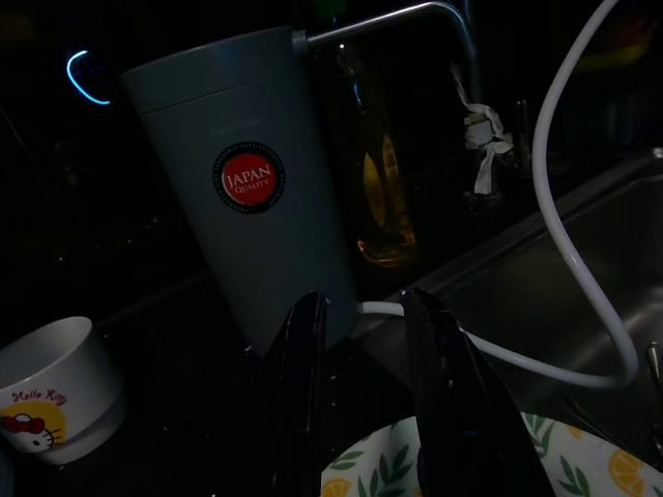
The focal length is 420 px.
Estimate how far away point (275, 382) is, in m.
0.07
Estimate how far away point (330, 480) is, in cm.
20.4
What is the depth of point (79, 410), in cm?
29.2
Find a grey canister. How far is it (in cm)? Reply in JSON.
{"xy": [243, 186], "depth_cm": 26.8}
